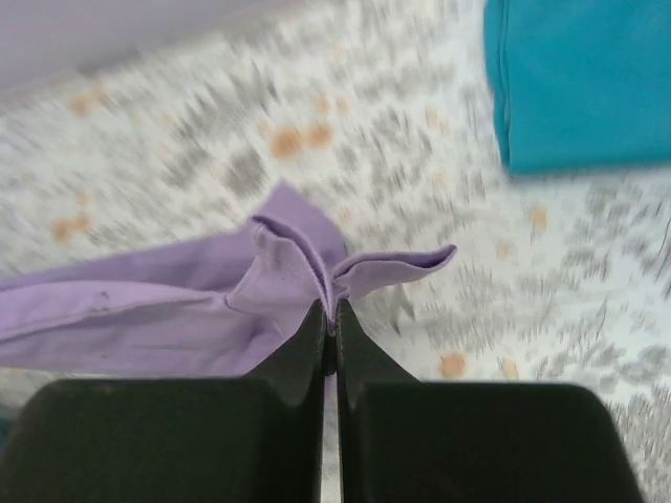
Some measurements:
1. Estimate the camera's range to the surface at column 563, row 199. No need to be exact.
~34 cm
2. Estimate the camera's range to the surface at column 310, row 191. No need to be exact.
~44 cm
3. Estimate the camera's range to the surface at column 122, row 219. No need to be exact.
~53 cm
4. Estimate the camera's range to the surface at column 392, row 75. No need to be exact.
~43 cm
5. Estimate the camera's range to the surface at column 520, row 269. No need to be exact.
~34 cm
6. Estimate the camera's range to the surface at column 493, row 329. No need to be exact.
~34 cm
